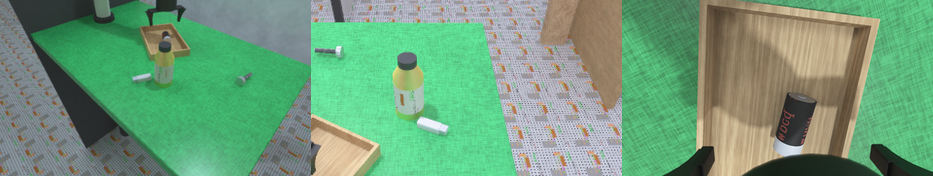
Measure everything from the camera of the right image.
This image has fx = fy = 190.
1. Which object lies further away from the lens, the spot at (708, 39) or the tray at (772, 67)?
The tray at (772, 67)
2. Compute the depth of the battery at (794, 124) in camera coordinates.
Around 150 millimeters
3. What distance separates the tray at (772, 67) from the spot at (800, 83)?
Around 29 millimeters
